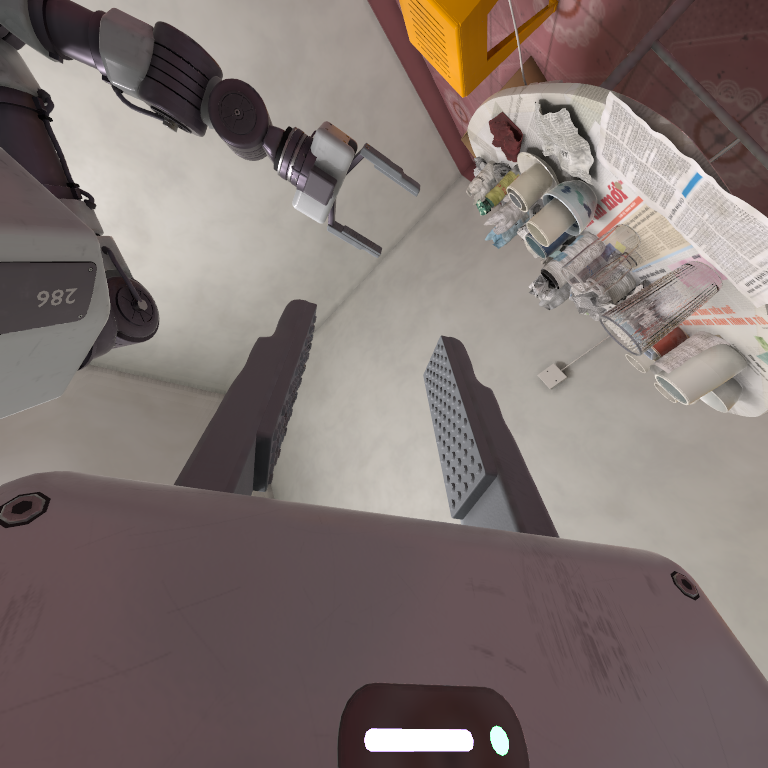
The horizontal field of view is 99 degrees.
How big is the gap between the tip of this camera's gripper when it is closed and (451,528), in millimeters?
105

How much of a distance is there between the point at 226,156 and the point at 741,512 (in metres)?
2.573

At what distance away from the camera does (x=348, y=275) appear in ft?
7.947

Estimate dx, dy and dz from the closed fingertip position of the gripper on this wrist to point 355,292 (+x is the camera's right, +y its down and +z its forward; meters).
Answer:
(-0.218, -0.690, 2.383)

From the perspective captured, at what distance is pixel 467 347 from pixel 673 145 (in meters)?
1.474

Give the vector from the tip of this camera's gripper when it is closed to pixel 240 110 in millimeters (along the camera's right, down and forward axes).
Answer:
(-168, -304, 244)

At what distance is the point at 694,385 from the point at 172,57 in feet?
3.018

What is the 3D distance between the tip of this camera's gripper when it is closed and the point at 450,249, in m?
2.159

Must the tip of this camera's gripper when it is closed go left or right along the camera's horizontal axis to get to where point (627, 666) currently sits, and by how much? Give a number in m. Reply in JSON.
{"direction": "right", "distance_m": 0.035}

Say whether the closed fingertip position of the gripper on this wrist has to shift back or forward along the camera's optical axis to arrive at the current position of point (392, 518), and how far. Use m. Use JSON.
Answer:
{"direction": "back", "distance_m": 0.094}

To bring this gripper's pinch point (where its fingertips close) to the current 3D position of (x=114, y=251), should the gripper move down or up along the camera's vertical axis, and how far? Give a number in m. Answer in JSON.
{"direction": "up", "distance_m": 0.160}

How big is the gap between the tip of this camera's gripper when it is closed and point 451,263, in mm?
2093

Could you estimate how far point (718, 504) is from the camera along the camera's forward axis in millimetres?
1131

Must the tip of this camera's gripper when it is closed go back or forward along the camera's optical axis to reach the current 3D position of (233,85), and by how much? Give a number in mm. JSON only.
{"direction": "forward", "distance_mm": 237}

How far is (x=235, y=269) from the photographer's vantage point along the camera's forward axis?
2.041 m

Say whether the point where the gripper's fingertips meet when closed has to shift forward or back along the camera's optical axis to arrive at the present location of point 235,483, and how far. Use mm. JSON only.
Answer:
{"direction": "back", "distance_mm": 85}

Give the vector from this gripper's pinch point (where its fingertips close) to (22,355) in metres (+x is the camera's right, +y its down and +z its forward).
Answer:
(-0.353, -0.005, 0.176)

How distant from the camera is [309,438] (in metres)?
2.434

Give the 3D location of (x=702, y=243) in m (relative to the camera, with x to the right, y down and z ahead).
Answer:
(0.450, -0.199, 0.458)

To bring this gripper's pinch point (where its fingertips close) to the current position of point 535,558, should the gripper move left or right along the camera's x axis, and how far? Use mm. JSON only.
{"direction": "right", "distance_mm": 28}
